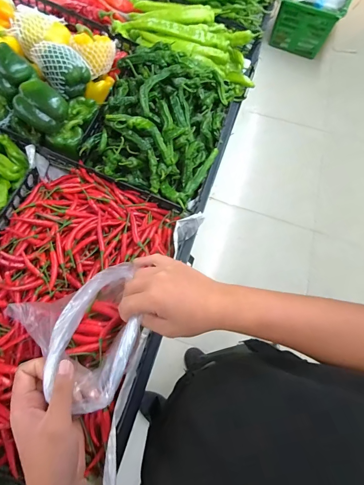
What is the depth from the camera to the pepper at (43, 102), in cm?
58.3
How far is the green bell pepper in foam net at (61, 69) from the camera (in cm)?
65.3
